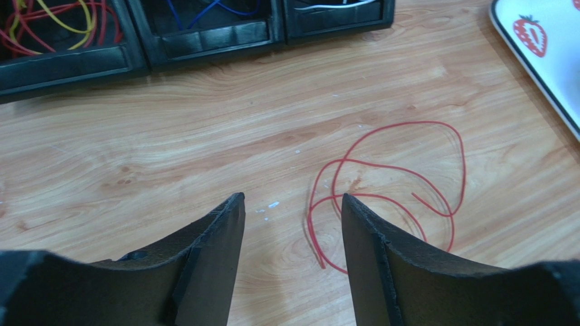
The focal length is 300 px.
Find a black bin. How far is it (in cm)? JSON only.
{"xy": [184, 40], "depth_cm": 24.3}
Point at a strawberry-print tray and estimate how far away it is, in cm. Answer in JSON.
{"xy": [534, 23], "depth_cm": 37.8}
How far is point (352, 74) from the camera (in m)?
0.310
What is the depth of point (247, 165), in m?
0.258
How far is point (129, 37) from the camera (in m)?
0.226
